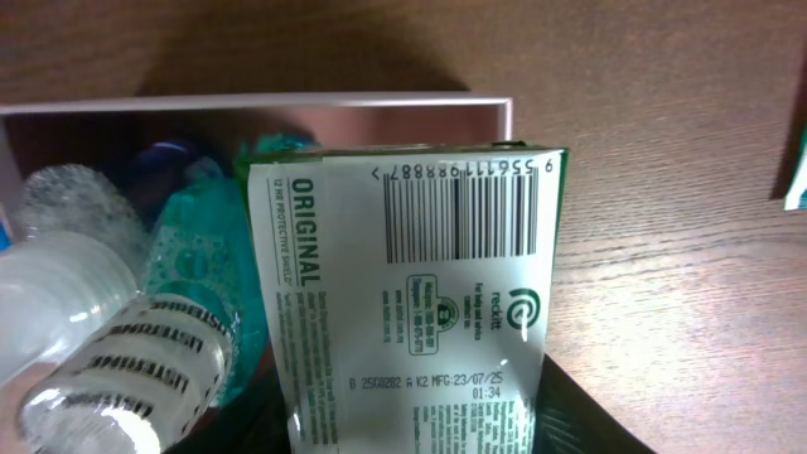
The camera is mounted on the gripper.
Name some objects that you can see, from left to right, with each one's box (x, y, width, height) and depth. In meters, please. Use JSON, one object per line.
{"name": "white bottle", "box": [0, 232, 137, 154], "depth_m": 0.125}
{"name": "clear plastic bottle", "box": [15, 164, 134, 108], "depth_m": 0.143}
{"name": "white bottle", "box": [19, 294, 213, 160], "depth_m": 0.084}
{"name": "teal object", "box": [144, 178, 125, 228], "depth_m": 0.114}

